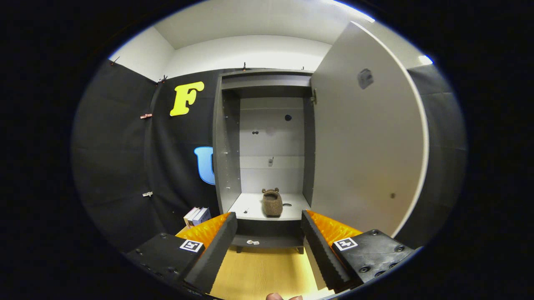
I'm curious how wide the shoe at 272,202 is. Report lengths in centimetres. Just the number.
8.0
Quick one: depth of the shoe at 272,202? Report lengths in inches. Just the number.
19.4
